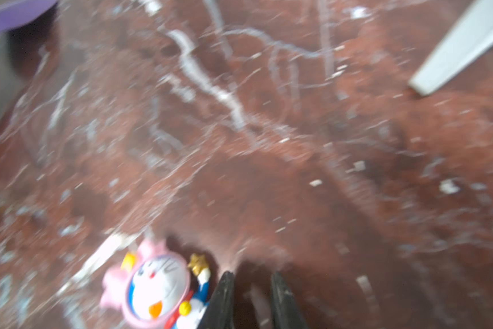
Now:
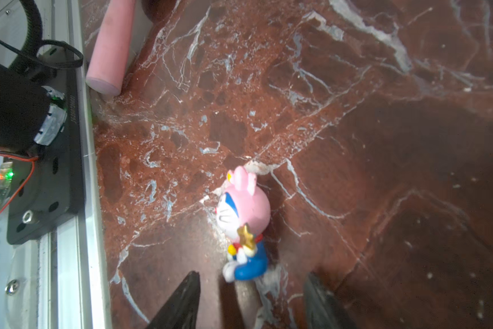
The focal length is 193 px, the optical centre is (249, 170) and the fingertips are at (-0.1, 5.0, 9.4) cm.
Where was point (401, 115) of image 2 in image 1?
[238, 168]
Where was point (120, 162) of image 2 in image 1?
out of view
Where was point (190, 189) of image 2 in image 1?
[49, 279]
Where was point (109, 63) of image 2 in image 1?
out of view
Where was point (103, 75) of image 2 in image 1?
out of view
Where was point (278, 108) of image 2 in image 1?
[138, 173]
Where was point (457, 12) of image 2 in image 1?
[273, 73]
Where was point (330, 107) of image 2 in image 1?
[183, 167]
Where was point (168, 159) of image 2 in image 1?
[25, 247]
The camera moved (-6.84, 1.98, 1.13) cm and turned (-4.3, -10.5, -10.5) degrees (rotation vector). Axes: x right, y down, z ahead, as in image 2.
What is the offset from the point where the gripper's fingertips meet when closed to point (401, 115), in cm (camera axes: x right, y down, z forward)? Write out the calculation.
Same point in image 1: (238, 168)
Lens distortion: small
Without the rotation = (238, 168) rotated by (4.3, 10.5, 10.5) degrees = (275, 155)
Disparity in x = 275 - 401 = -126 px
Pixels from centre = 275 - 249 = 26 px
Depth = (focal length * move right - pixels from centre * move ahead) / disparity = (193 * (-6.84) - 26 * 1.13) / (-126) = (-1320.12 - 29.38) / (-126) = -1349.5 / (-126) = 10.7 cm
Right of the camera ~ 8.5 cm
Down from the camera ~ -2.9 cm
Offset = (right, down, depth) - fingertips = (8.5, -2.9, 10.7) - (-0.1, 5.0, 9.4) = (8.6, -7.9, 1.3) cm
Between the fingers? no
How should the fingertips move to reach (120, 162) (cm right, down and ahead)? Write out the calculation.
Same point in image 1: out of view, so can't triangulate
Depth ~ 15.9 cm
Right of the camera = (x - centre x) * depth / focal length = (120 - 249) * 15.9 / 193 = -10.6 cm
Down from the camera = (y - centre y) * depth / focal length = (162 - 170) * 15.9 / 193 = -0.7 cm
Offset = (right, down, depth) - fingertips = (-10.6, -0.7, 15.9) - (-0.1, 5.0, 9.4) = (-10.5, -5.7, 6.5) cm
Between the fingers? no
